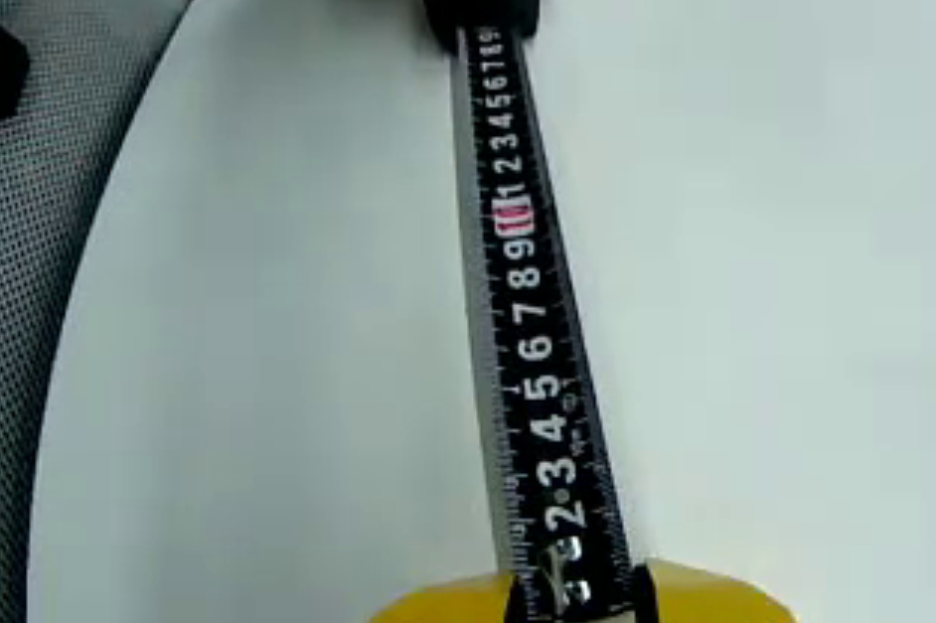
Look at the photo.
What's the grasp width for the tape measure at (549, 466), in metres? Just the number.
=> 0.025
